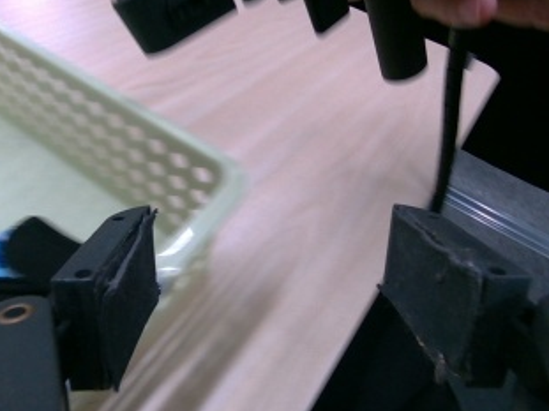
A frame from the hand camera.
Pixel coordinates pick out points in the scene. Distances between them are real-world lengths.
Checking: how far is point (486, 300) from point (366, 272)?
19 centimetres.

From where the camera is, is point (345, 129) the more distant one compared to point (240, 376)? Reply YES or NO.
YES.

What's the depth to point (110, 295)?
7 centimetres.

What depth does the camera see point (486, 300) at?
7 centimetres.

